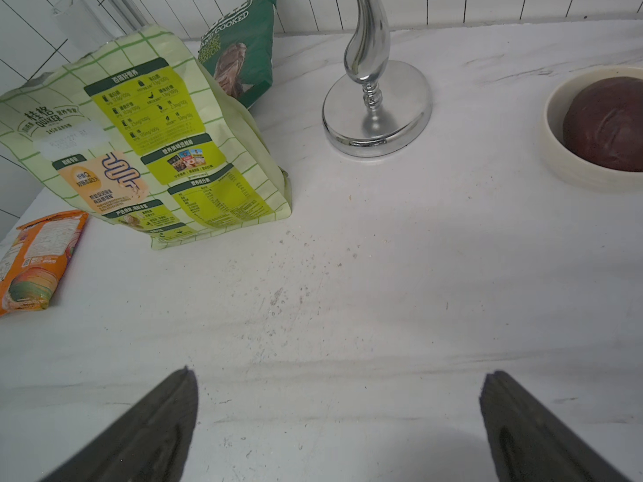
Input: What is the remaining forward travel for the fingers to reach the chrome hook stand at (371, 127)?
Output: I'd say 32.9 centimetres.
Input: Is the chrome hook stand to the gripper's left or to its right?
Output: The answer is right.
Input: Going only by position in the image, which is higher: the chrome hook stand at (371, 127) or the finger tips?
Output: The chrome hook stand at (371, 127) is higher in the image.
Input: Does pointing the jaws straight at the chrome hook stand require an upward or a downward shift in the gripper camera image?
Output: Needs to go up.
